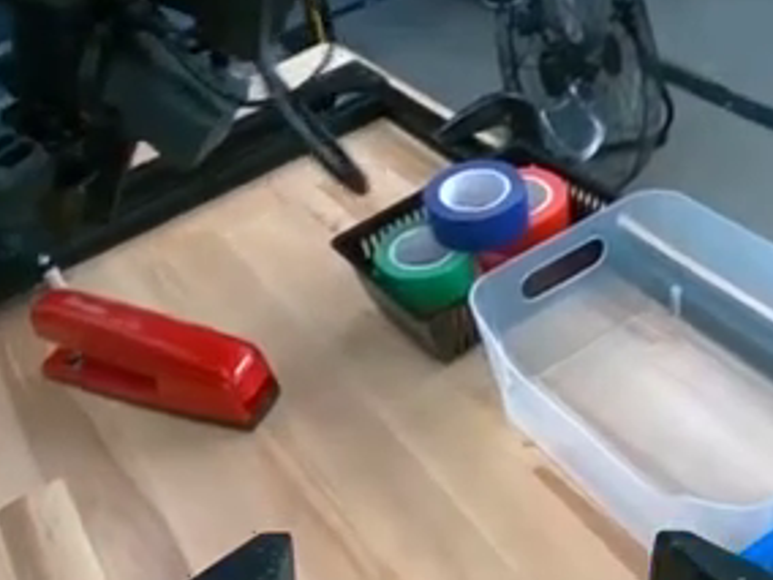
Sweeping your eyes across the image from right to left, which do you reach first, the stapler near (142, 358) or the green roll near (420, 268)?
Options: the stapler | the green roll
the green roll
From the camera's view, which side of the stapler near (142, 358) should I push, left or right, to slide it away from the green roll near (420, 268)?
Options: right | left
right
